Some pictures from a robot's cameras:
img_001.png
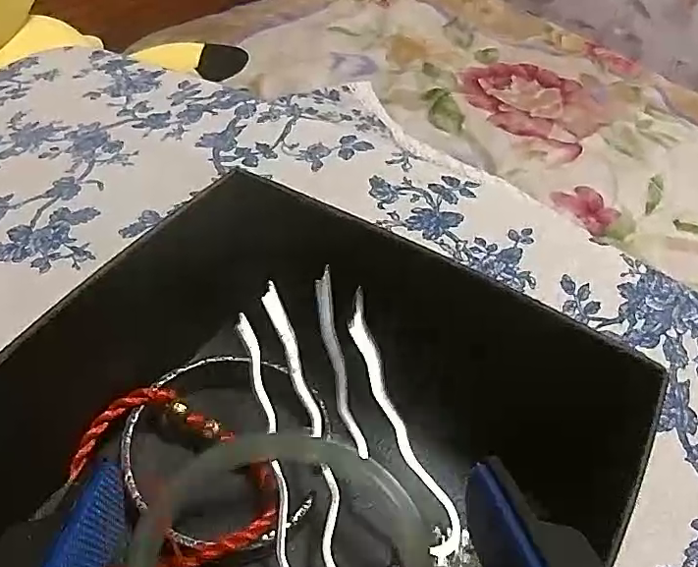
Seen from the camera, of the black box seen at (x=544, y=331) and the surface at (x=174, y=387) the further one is the surface at (x=174, y=387).
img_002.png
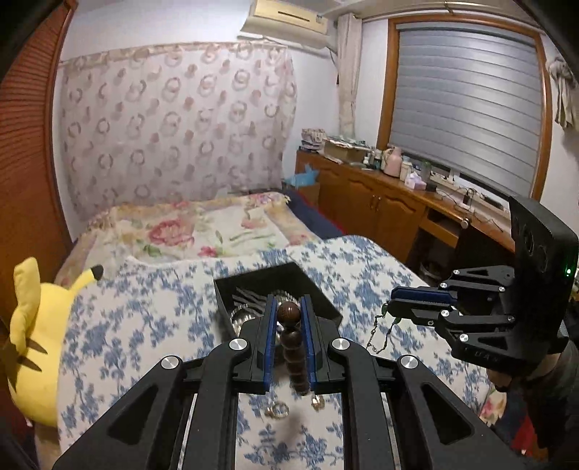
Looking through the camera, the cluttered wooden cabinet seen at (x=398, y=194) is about 1.35 m away.
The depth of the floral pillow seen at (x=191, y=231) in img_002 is 1.06 m.
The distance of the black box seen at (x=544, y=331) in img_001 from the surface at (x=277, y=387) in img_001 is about 0.08 m.
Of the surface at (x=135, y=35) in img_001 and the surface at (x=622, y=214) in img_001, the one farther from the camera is the surface at (x=135, y=35) in img_001.
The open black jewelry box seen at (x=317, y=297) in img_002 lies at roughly 0.30 m from the camera.
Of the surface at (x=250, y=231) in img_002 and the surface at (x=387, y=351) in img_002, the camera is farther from the surface at (x=250, y=231) in img_002.
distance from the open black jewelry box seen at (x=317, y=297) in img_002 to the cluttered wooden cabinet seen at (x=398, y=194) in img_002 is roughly 1.34 m
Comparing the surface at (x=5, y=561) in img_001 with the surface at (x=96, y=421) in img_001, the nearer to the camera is the surface at (x=5, y=561) in img_001.
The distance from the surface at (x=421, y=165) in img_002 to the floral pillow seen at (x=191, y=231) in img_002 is 1.69 m.
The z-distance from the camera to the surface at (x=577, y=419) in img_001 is 0.14 m.
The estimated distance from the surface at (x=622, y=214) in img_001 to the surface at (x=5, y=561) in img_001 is 0.81 m.
